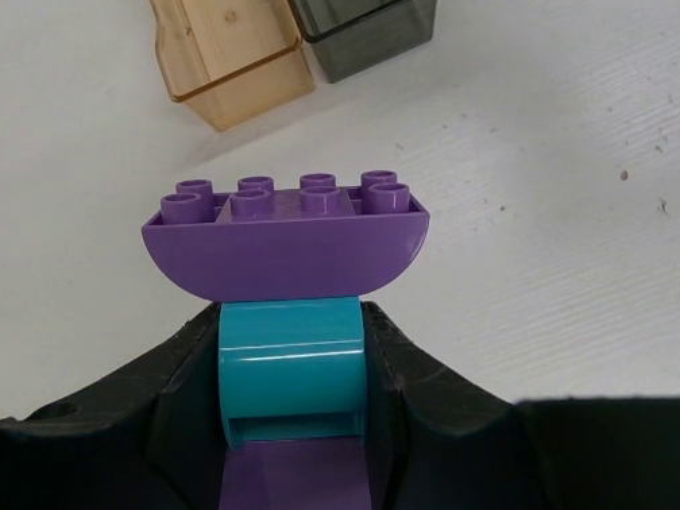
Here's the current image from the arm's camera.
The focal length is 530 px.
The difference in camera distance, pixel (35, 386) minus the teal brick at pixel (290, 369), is 9 in.
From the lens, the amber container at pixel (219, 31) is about 14 in away.
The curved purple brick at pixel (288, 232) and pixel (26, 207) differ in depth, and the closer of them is the curved purple brick at pixel (288, 232).
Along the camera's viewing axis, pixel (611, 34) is 13 in out.
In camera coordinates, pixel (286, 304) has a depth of 5 in.
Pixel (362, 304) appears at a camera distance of 5 in.
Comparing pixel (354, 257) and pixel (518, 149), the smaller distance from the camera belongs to pixel (354, 257).
